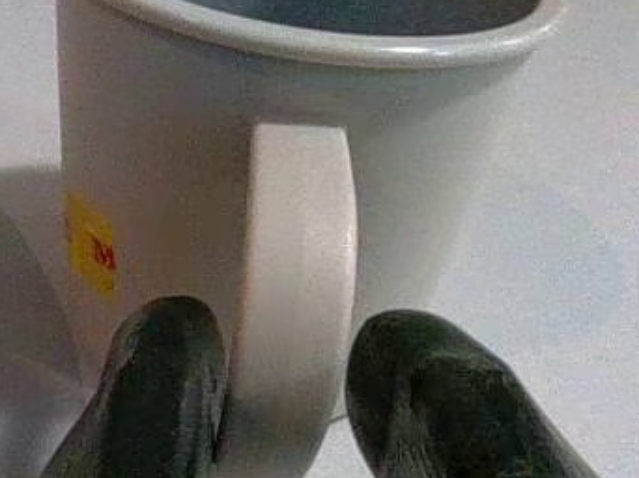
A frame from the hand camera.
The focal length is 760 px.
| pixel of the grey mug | (269, 126) |
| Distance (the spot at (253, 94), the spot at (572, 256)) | 14 centimetres |
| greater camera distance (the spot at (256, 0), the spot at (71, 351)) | the spot at (256, 0) |
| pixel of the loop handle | (294, 303) |
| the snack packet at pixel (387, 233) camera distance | not in this picture |
